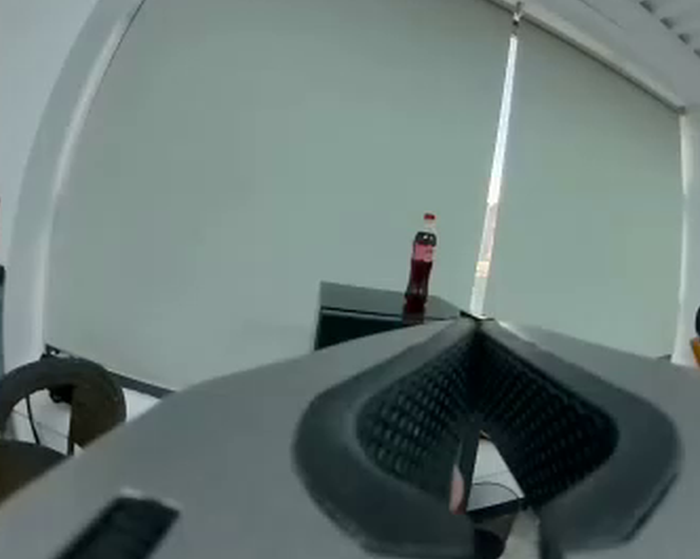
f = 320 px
Question: which one closer to camera, the spot at [667, 176] or the spot at [232, 41]?
Answer: the spot at [232, 41]

Question: How much distance separates the camera from the spot at [376, 66] (cm)?
Answer: 110 cm

Question: For the log: distance between the spot at [561, 108] and the spot at [515, 292] (cm)?
Answer: 99 cm

Question: What depth does the camera see the spot at [698, 243] at (cm)?
Answer: 133 cm

Question: Distance of the spot at [595, 36] from the lens (cm)?
Answer: 102 cm

Question: Give me the range from the camera to the spot at [561, 108]. I need it in cm.
Answer: 120 cm

Question: how far is the spot at [232, 41] from the spot at [698, 243] in real life
I need it in cm.
Answer: 294 cm

